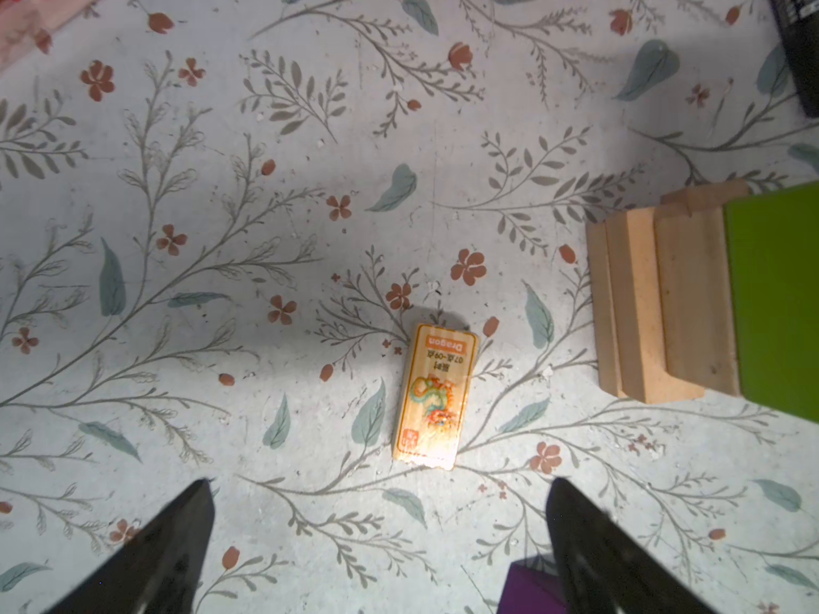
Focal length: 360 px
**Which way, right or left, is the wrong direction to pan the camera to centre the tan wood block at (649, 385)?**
Left

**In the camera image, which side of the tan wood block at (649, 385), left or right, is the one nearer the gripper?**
Left

